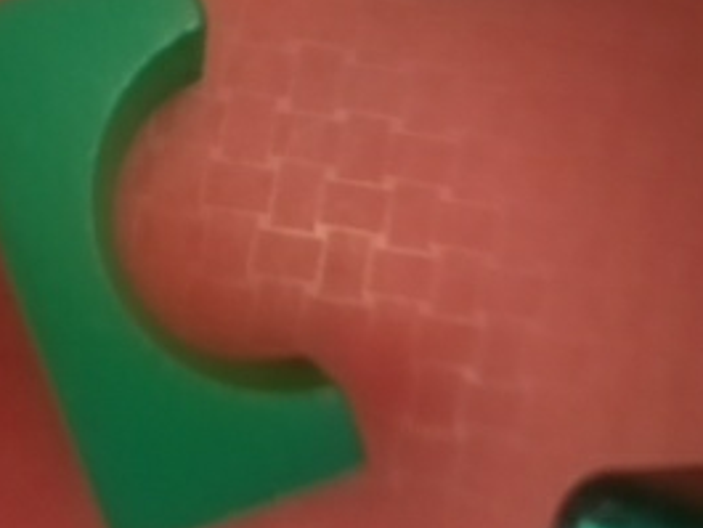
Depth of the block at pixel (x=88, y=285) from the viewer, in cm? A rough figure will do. roughly 9 centimeters
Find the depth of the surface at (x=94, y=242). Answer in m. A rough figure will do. roughly 0.09 meters
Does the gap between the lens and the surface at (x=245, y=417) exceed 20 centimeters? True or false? false
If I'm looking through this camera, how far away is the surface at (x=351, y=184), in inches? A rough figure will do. roughly 5 inches
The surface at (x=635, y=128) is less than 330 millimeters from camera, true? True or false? true
